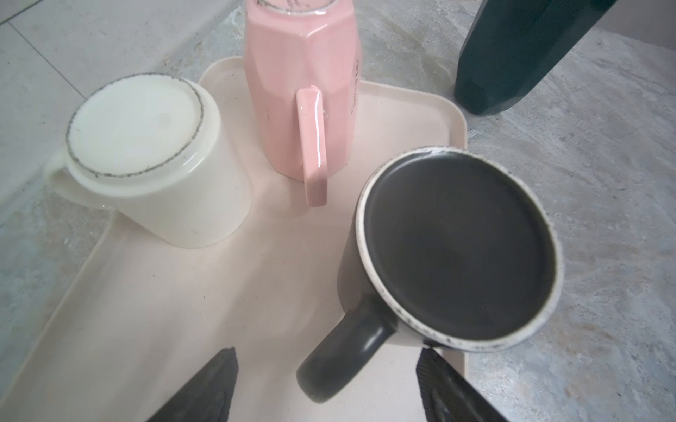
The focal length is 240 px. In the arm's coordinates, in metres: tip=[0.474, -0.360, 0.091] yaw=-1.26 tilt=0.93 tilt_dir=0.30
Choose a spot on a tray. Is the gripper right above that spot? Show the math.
Tray: pixel (158, 304)
Going straight down, the gripper lands at: (328, 354)
Offset right in the picture ≈ -0.119 m
Offset up in the picture ≈ 0.029 m
Picture right, in the arm's axes = (cos(yaw), sin(yaw)) = (cos(-1.26), sin(-1.26)) = (0.306, -0.952)
Picture up, in the arm's axes = (-sin(yaw), cos(yaw)) = (0.952, 0.306)
Move = offset right × picture right + offset up × picture up = -0.119 × (0.306, -0.952) + 0.029 × (0.952, 0.306) = (-0.009, 0.122) m
Target = tip + move = (0.474, -0.360) + (-0.009, 0.122) = (0.465, -0.238) m
Distance to move = √((-0.009)² + 0.122²) = 0.122 m
Lined up (within 0.02 m)? 0.122 ≥ 0.02, so no
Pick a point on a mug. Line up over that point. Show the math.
Mug: pixel (451, 268)
Going straight down, the gripper lands at: (328, 354)
Offset right in the picture ≈ 0.046 m
Offset up in the picture ≈ 0.026 m
Picture right, in the arm's axes = (cos(yaw), sin(yaw)) = (cos(-1.26), sin(-1.26)) = (0.306, -0.952)
Picture up, in the arm's axes = (-sin(yaw), cos(yaw)) = (0.952, 0.306)
Move = offset right × picture right + offset up × picture up = 0.046 × (0.306, -0.952) + 0.026 × (0.952, 0.306) = (0.039, -0.036) m
Target = tip + move = (0.474, -0.360) + (0.039, -0.036) = (0.513, -0.396) m
Distance to move = √(0.039² + (-0.036)²) = 0.053 m
Lined up before the move (within 0.02 m)? 0.053 ≥ 0.02, so no
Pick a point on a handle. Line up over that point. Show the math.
Handle: pixel (308, 95)
Going straight down, the gripper lands at: (328, 354)
Offset right in the picture ≈ -0.010 m
Offset up in the picture ≈ 0.122 m
Picture right, in the arm's axes = (cos(yaw), sin(yaw)) = (cos(-1.26), sin(-1.26)) = (0.306, -0.952)
Picture up, in the arm's axes = (-sin(yaw), cos(yaw)) = (0.952, 0.306)
Move = offset right × picture right + offset up × picture up = -0.010 × (0.306, -0.952) + 0.122 × (0.952, 0.306) = (0.113, 0.047) m
Target = tip + move = (0.474, -0.360) + (0.113, 0.047) = (0.587, -0.313) m
Distance to move = √(0.113² + 0.047²) = 0.122 m
Lined up before the move (within 0.02 m)? 0.122 ≥ 0.02, so no
